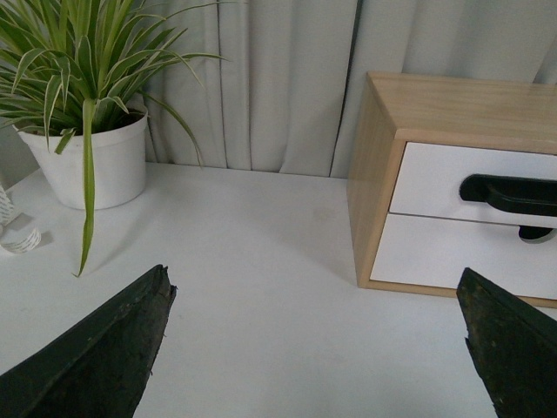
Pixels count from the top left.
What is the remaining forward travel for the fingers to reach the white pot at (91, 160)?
30.6 centimeters
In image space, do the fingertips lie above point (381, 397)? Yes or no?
yes
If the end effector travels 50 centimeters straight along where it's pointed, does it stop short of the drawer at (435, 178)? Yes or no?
no
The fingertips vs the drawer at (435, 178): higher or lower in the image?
lower
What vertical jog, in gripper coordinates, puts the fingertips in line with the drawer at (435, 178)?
down by 7.4 centimeters
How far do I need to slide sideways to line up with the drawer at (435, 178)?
right by 14.5 centimeters
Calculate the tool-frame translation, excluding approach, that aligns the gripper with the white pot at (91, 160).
left by 23.0 centimeters, down by 8.3 centimeters
